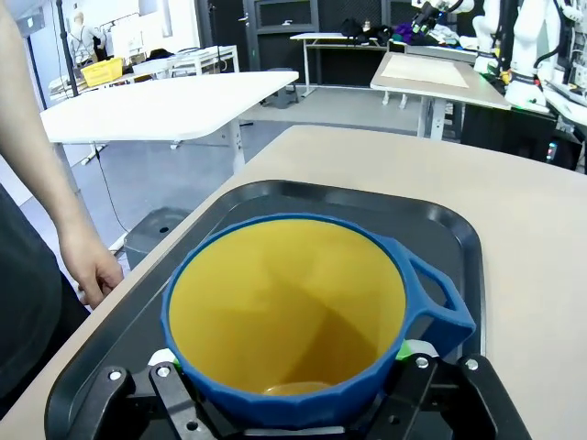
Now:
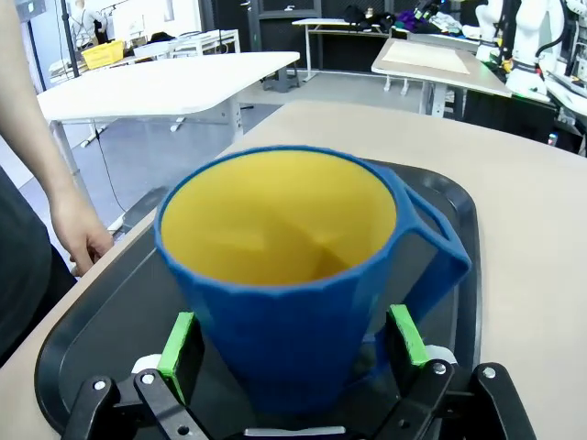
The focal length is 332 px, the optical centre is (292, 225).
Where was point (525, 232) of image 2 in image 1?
[527, 263]
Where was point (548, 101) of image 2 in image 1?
[547, 112]
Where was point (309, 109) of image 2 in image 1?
[309, 135]
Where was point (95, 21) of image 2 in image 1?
[94, 37]
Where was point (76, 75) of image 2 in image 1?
[75, 94]
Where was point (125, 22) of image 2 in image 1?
[123, 38]
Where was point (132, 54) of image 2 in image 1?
[131, 71]
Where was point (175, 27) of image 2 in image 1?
[174, 43]
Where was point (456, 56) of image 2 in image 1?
[454, 69]
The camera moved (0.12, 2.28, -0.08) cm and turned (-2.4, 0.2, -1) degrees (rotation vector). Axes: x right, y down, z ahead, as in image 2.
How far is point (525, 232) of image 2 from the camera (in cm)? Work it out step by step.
Same point in image 1: (527, 263)
Lens distortion: too large to triangulate
Depth by eye ≈ 26.1 cm
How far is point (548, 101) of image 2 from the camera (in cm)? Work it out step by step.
Same point in image 1: (547, 112)
Lens distortion: too large to triangulate
Depth by eye ≈ 105.9 cm
